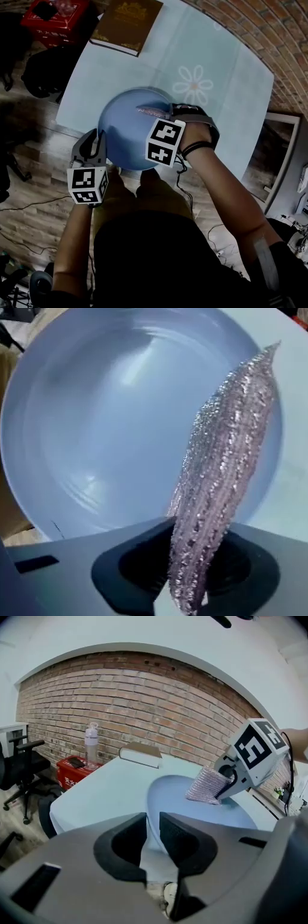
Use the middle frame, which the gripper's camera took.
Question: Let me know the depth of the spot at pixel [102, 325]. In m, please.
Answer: It's 0.113 m away.

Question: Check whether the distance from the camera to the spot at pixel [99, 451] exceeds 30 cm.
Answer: no

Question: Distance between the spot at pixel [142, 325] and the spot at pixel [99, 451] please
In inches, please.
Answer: They're about 5.4 in apart.

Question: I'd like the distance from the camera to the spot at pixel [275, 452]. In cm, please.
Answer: That's 8.9 cm.

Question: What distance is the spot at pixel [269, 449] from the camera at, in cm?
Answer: Close to 9.3 cm.

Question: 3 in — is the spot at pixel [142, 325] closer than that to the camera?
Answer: no

